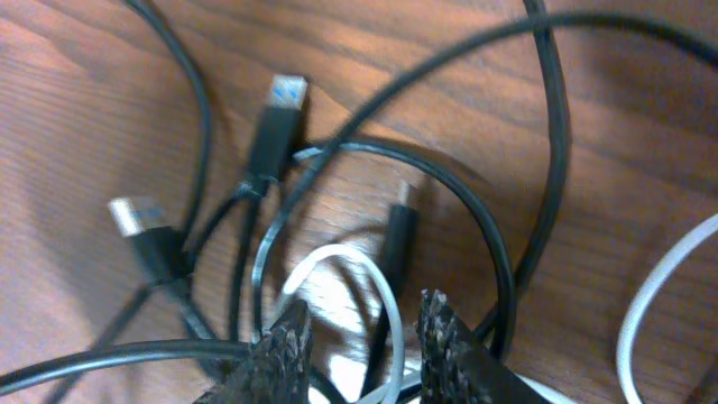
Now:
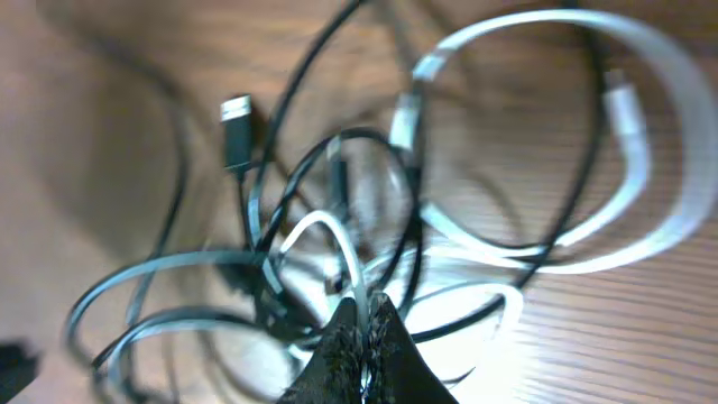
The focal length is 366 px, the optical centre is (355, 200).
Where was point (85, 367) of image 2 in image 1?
out of view
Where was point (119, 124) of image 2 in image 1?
[174, 146]
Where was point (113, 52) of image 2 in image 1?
[198, 49]
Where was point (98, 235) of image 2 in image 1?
[88, 292]
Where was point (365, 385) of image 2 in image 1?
on the gripper
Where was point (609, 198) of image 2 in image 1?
out of view
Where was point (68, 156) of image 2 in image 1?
[85, 170]
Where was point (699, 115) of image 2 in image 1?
out of view
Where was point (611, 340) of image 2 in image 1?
out of view
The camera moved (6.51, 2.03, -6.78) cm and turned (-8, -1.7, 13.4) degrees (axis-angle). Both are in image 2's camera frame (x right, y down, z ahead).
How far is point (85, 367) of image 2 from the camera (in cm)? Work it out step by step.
Same point in image 1: out of view, so can't triangulate
Depth by eye ≈ 25.4 cm
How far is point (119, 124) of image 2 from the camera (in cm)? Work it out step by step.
Same point in image 1: (174, 146)
Lens distortion: small
With the camera's turn undone = (174, 146) rotated by (8, 1.7, -13.4) degrees = (170, 137)
Disparity in x = 170 − 119 = 51 px
Pixels from centre = 170 − 355 = -185 px
Depth = (focal length × move right − pixels from centre × move ahead) / disparity = (366 × 6.51 − (-185) × (-6.78)) / 51 = (2382.66 − 1254.3) / 51 = 1128.36 / 51 = 22.1 cm
